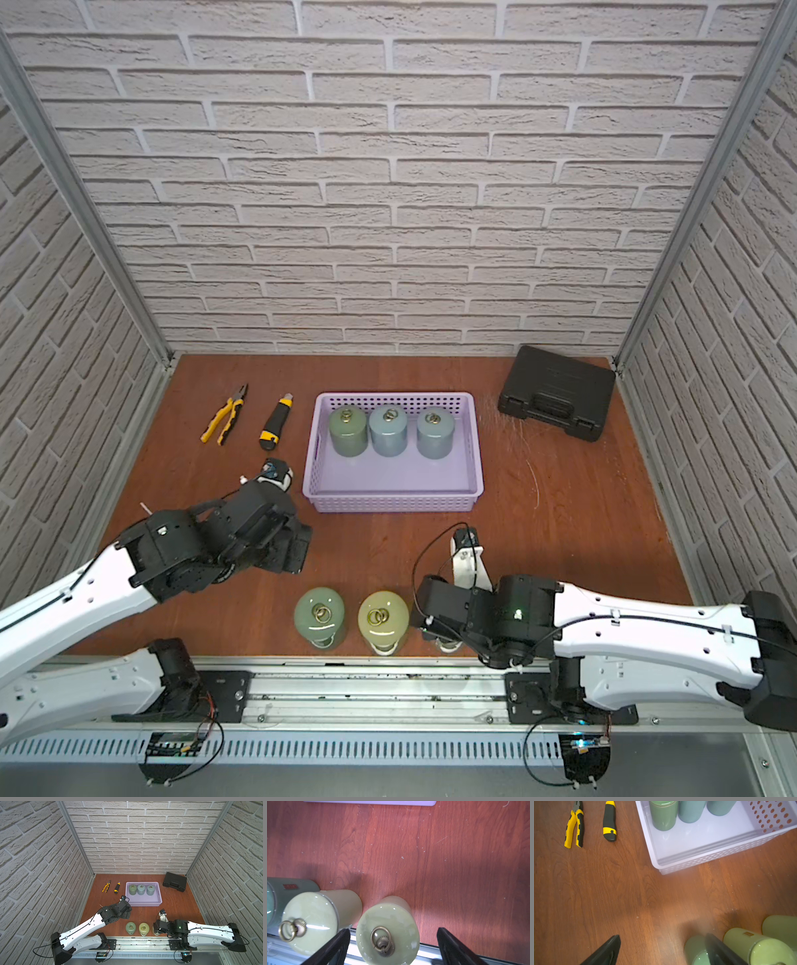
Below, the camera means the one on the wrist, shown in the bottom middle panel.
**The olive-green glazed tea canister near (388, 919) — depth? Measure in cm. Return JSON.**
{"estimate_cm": 10}

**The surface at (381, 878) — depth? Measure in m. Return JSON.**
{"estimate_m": 0.20}

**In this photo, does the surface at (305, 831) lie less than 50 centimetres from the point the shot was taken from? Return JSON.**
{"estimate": true}

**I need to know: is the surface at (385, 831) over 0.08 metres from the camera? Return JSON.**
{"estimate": true}

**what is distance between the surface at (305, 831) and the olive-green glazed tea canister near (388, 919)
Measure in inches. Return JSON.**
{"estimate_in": 11}

